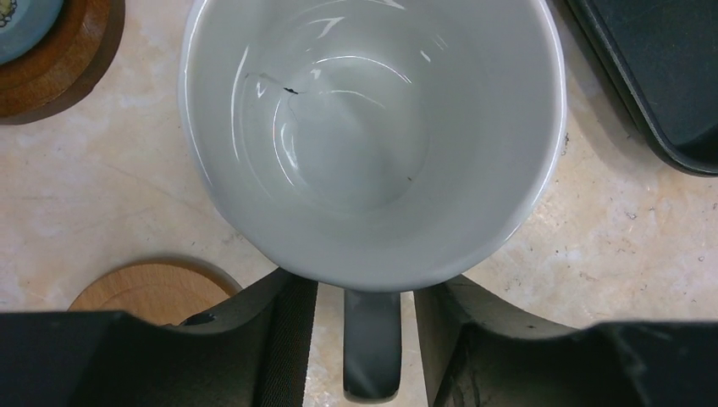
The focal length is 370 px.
Which way, right or left, is the correct direction to pan the camera to centre the black tray at pixel (651, 36)?
Answer:
right
If the camera had to dodge the tan coaster at pixel (162, 292), which way should it dodge, right or left?
Answer:
right
If I poke the black tray at pixel (651, 36) on its left side, will it slide toward the centre of the photo?
Answer:
no
Moving sideways, through which edge could the tan coaster at pixel (162, 292) leave the frame after the shorter trip: right or left?
Answer:
left
